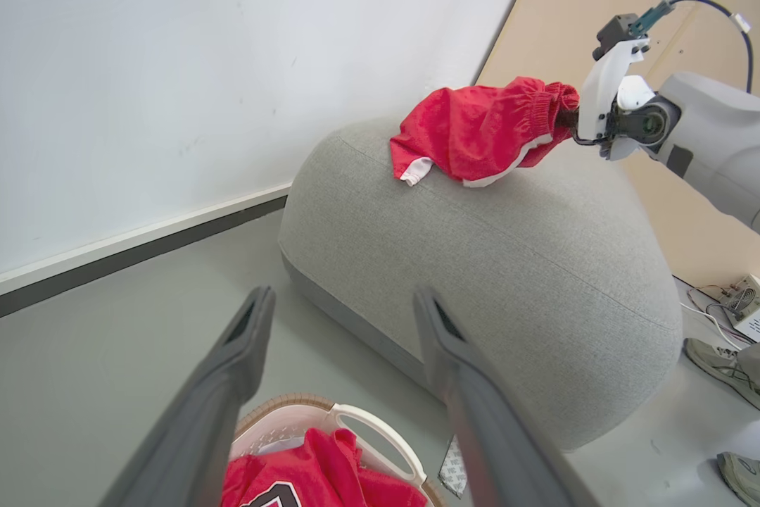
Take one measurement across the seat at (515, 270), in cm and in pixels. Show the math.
Actual span ~ 53.5 cm
Endpoints: (298, 174), (679, 344)
Span in pixels = sqrt((679 - 298)**2 + (344 - 174)**2) = 417 px
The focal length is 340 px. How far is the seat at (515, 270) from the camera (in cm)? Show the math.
Distance from the camera = focal length * actual span / span in pixels = 340 * 53.5 / 417 = 43.6 cm
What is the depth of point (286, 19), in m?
0.581
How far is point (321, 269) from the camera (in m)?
0.549
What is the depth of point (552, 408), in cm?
42.4
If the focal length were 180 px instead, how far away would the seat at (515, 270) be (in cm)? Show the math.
Distance from the camera = focal length * actual span / span in pixels = 180 * 53.5 / 417 = 23.1 cm
